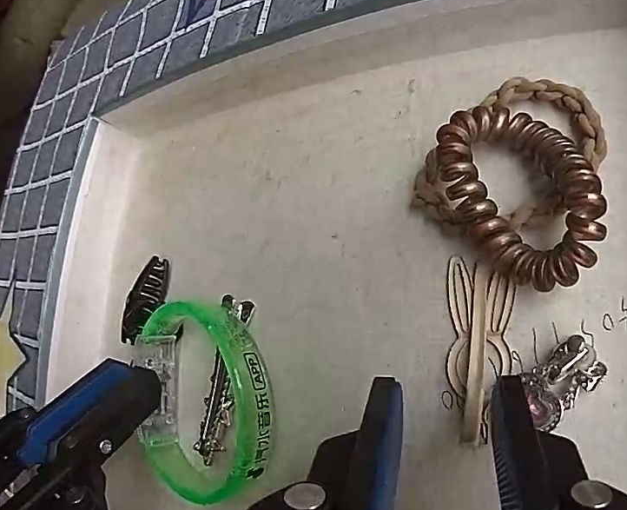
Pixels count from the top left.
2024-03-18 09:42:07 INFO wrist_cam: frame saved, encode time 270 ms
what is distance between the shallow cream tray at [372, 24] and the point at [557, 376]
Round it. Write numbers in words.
five inches

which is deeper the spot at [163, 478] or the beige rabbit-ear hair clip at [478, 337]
the spot at [163, 478]

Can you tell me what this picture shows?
Several hair accessories and a green wristband lie on a pale, shallow tray-like surface with a raised rim, with black and blue gripper parts along the bottom edge.

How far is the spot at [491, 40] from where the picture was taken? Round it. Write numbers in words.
seven inches

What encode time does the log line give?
The log gives an encode time of 270 ms.

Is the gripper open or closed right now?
The gripper looks open, with a gap between its fingers.

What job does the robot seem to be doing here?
It seems to be picking up or sorting small accessories.

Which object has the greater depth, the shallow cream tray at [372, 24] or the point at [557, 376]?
the shallow cream tray

